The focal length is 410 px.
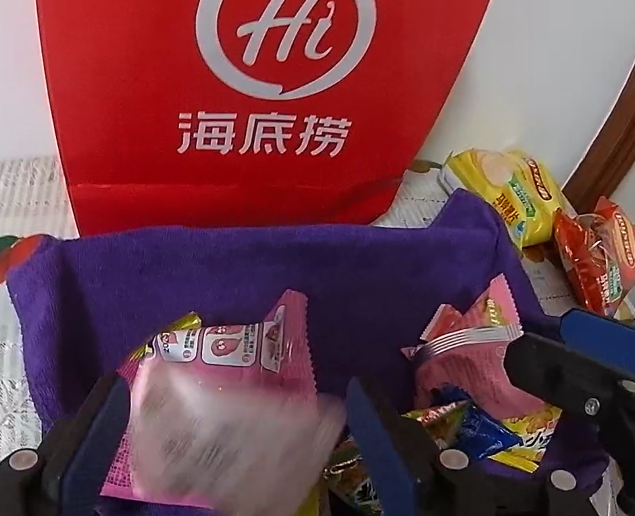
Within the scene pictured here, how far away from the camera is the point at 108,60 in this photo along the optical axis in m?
0.15

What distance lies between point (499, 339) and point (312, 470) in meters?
0.12

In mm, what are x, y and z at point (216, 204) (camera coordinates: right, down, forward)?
(-61, -33, 241)

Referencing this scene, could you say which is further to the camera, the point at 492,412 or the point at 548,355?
the point at 492,412

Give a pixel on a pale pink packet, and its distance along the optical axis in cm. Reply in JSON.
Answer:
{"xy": [239, 451], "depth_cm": 12.5}

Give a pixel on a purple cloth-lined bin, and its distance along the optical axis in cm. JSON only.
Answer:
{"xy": [219, 272], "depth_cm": 23.0}

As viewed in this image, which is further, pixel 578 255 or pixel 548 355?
pixel 578 255

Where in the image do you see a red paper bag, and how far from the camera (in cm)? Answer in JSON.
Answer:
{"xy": [265, 35], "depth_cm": 16.3}

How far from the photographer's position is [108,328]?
0.19m

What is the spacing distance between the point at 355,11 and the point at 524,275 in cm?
23.4

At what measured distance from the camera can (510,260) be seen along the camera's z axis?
30.2 cm

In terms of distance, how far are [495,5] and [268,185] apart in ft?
0.97

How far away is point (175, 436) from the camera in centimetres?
12.5

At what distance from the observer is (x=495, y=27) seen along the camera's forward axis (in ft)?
1.08

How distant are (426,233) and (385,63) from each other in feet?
0.43

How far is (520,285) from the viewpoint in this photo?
0.29 metres

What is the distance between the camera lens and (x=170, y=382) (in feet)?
0.44

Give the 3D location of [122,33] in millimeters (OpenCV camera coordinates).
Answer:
(-79, -100, 141)

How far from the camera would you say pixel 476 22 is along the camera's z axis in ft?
0.62

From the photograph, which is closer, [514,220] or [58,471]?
[58,471]
